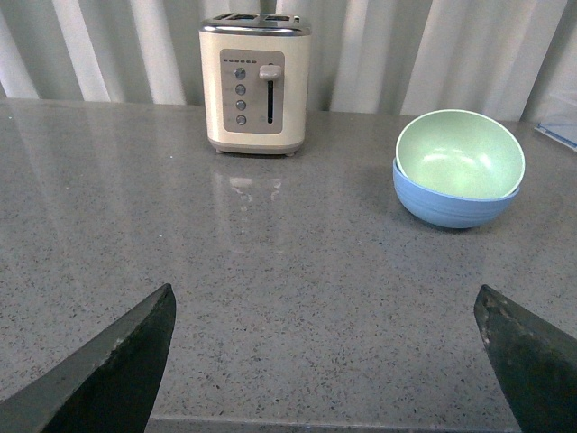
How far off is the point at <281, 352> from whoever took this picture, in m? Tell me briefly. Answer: The point at <281, 352> sits 0.256 m from the camera.
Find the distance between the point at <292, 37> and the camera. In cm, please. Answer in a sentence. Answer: The point at <292, 37> appears at a camera distance of 45.2 cm.
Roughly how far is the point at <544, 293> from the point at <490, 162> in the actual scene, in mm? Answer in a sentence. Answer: In the real scene, the point at <544, 293> and the point at <490, 162> are separated by 163 mm, point to point.
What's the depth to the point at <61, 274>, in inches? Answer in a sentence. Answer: Seen from the camera, the point at <61, 274> lies at a depth of 12.5 in.
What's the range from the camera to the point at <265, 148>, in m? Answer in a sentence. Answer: The range from the camera to the point at <265, 148> is 0.529 m.
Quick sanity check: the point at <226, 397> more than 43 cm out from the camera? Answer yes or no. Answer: no
